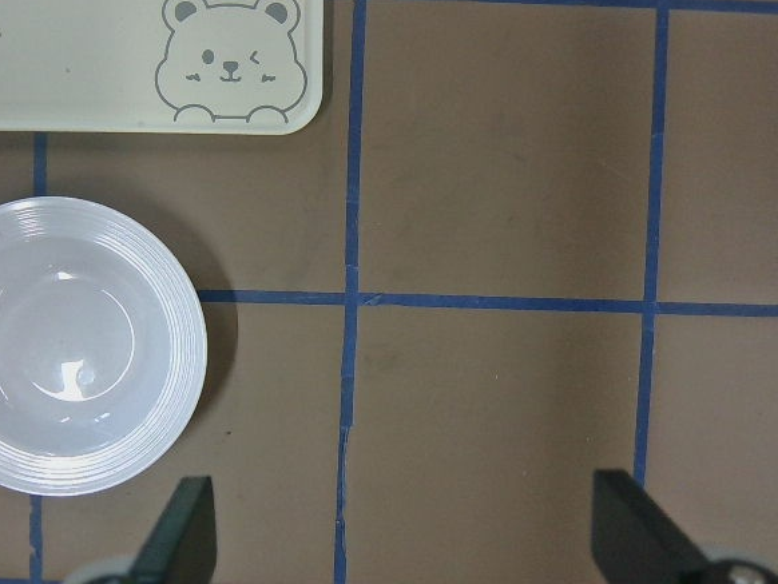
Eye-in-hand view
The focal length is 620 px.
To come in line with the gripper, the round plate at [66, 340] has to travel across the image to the right.
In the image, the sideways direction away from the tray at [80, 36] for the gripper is right.
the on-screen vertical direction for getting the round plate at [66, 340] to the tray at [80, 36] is up
